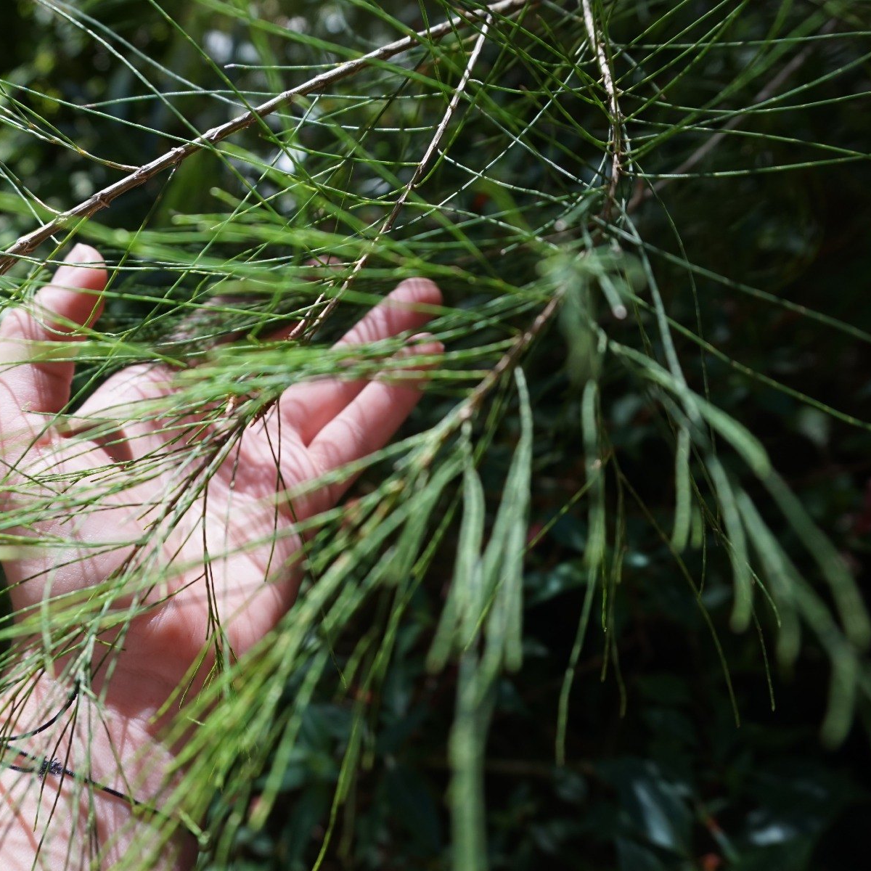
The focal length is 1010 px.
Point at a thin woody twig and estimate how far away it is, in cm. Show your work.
Pixel: (403, 197)
Edges: (300, 336), (485, 23)
Span in the image = sqrt((485 - 300)^2 + (336 - 23)^2) = 364 px
Real span: about 9.9 cm
Distance from the camera = focal length * real span / span in the image = 1010 * 9.9 / 364 = 27.5 cm
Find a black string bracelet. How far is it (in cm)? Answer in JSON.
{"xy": [64, 770], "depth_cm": 26.1}
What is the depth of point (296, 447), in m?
0.394
